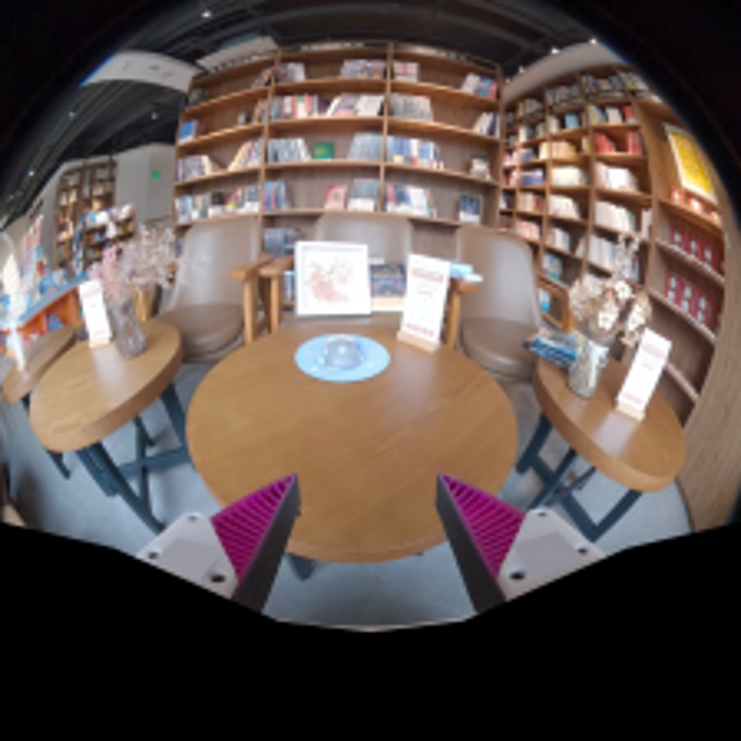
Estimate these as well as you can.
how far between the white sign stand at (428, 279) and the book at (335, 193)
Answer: ~181.9 centimetres
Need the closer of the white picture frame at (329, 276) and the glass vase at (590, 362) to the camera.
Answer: The glass vase
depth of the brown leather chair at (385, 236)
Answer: ~119.1 centimetres
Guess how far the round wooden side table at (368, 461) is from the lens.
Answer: ~38.4 centimetres
